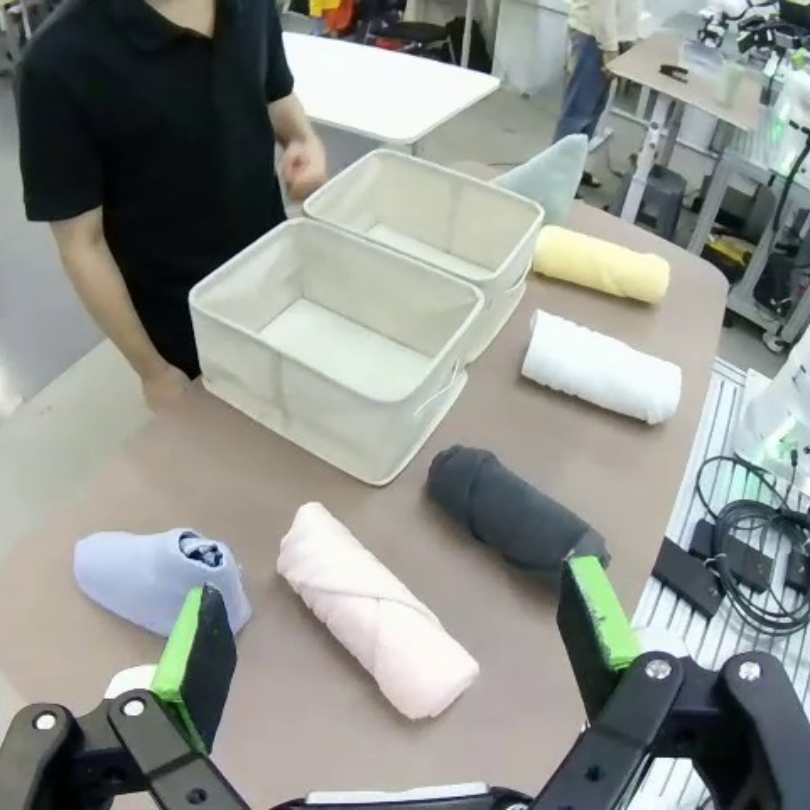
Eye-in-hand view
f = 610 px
[INFO] estimated width of the pink towel at column 382, row 623: 7.4 cm
[INFO] which farther the pink towel at column 382, row 623 vs the dark grey towel at column 505, row 513: The dark grey towel
